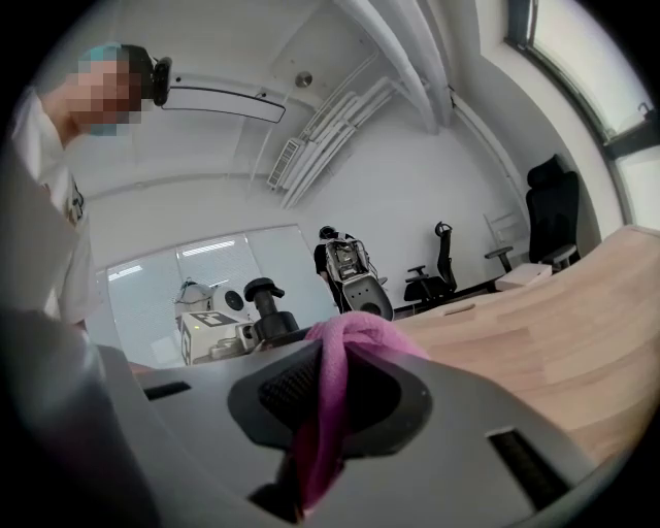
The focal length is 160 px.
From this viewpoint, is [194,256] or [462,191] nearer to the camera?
[462,191]

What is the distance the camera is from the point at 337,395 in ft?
0.265

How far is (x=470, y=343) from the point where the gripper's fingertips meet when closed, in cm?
37.3

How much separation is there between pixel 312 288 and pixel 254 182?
2.353 m

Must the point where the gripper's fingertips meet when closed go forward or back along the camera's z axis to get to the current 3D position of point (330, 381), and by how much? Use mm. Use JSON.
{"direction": "back", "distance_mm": 23}

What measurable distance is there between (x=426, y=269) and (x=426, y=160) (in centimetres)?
139.4

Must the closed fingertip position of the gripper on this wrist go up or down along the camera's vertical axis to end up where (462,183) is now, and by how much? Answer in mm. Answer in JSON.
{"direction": "up", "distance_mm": 979}

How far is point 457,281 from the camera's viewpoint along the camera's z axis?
1.645 m

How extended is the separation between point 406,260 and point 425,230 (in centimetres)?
47.6

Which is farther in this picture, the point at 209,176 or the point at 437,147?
the point at 209,176

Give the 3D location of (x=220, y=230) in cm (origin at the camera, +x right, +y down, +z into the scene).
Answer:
(-175.5, -53.0, 207.4)

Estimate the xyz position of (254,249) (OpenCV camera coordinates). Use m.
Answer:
(-1.272, -0.251, 2.333)

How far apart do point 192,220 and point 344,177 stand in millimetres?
2499

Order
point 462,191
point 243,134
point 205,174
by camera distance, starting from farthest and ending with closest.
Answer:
point 205,174 > point 243,134 > point 462,191

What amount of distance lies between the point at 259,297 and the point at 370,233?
2.310m

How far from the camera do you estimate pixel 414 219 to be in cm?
184.8

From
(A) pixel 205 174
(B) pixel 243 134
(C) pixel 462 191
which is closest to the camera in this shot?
(C) pixel 462 191

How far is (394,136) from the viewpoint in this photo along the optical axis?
5.501ft

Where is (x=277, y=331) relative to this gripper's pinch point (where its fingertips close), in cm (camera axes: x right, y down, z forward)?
(-4.3, 0.7, 2.2)

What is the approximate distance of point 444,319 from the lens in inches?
16.44

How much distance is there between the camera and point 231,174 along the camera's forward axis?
7.470 feet

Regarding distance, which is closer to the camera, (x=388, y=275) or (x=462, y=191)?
(x=462, y=191)

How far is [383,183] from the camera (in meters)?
1.988

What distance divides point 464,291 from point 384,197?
1.637 meters

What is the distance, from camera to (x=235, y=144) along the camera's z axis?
1813 mm

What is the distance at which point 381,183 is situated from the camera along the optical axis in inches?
79.11

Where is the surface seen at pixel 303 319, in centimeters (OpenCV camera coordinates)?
(-48.2, 88.0, 241.4)
